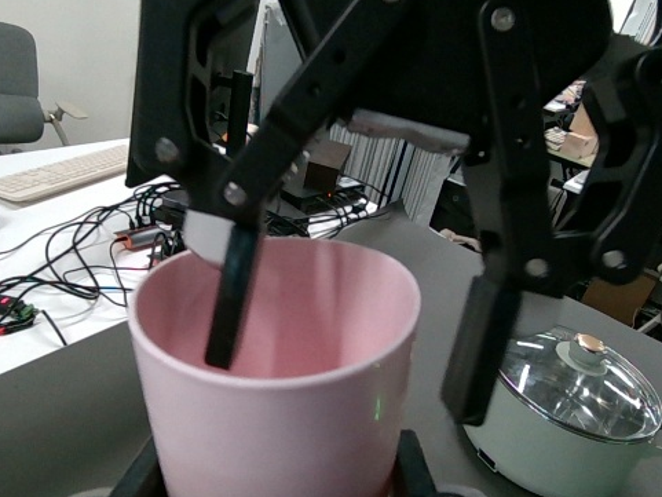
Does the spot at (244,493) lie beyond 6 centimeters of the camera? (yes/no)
yes
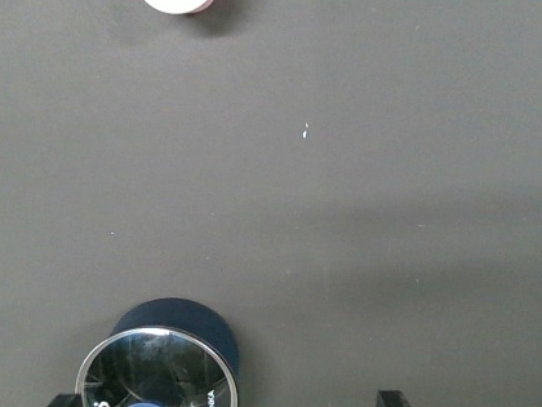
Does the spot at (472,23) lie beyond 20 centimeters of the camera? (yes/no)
yes
